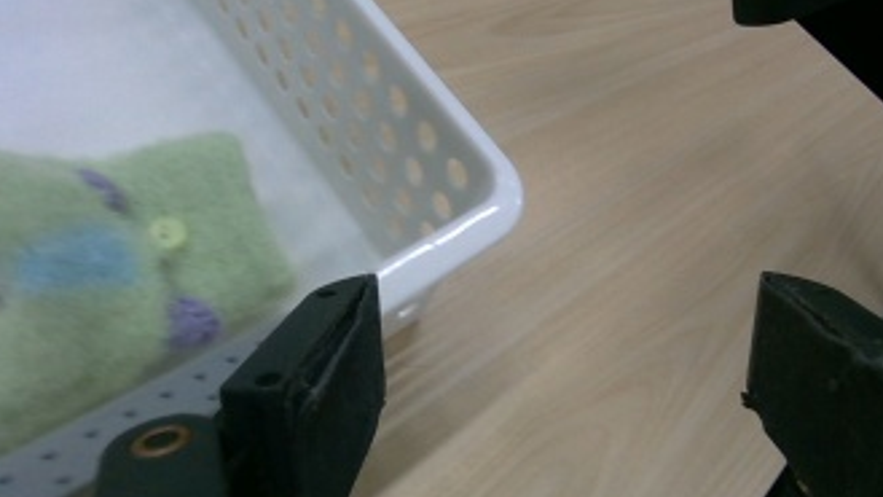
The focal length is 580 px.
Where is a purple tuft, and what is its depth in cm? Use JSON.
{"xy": [194, 321], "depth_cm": 15.6}
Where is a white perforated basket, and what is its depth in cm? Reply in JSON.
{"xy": [130, 47], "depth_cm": 23.2}
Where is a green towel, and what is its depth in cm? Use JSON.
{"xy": [122, 261], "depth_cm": 14.8}
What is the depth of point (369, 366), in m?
0.089
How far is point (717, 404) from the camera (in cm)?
24.9
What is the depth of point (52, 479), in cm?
7.5
